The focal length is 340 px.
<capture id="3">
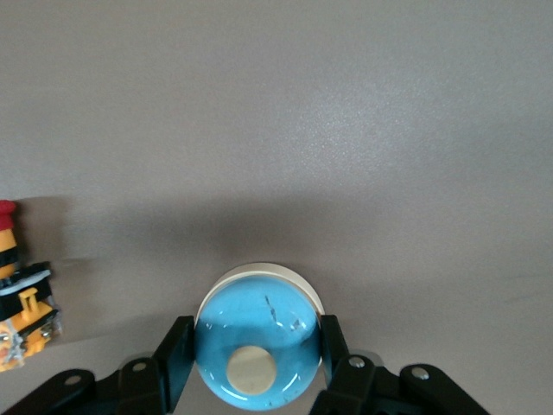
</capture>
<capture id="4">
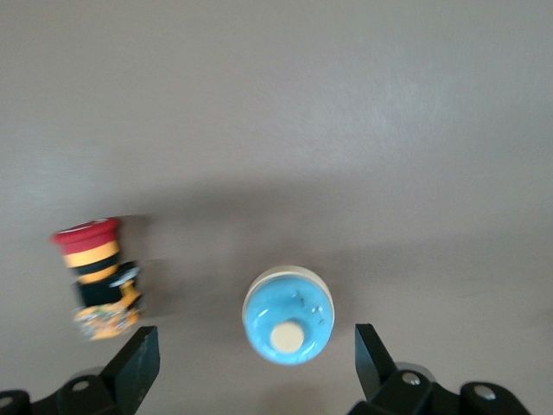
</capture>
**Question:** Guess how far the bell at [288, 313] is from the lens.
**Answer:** 206 millimetres.

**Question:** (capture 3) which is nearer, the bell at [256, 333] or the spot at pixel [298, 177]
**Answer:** The bell at [256, 333].

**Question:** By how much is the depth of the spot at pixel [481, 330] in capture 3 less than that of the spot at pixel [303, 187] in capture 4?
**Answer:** 62 millimetres.

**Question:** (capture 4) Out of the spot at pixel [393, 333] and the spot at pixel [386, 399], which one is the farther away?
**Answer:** The spot at pixel [393, 333].

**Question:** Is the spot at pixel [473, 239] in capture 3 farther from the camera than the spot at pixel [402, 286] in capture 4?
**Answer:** No.

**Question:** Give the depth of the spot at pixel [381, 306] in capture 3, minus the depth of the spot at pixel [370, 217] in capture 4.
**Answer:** -62 millimetres.

